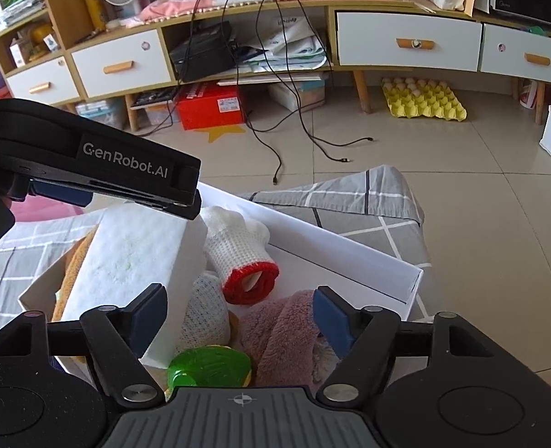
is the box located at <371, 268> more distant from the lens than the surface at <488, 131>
No.

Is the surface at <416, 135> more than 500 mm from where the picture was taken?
Yes.

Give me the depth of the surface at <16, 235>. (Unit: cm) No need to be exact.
Roughly 39 cm.

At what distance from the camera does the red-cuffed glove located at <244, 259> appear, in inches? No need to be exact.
Roughly 10 in.

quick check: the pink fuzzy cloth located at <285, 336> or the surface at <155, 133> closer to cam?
The pink fuzzy cloth located at <285, 336>.

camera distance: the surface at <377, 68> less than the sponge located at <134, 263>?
No.

